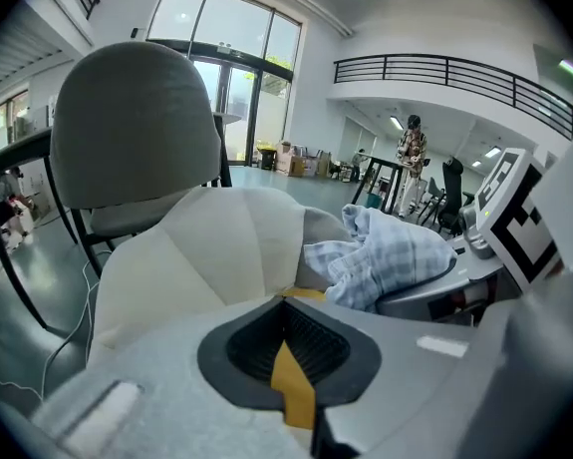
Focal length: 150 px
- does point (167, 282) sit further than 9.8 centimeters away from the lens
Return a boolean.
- True
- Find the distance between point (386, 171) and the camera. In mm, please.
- Around 5611 millimeters
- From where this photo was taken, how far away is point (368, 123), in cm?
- Around 482.9 centimeters
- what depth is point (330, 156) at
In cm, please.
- Around 428.2 centimeters
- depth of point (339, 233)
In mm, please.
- Around 566 millimeters
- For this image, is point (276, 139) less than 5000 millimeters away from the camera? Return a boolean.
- True
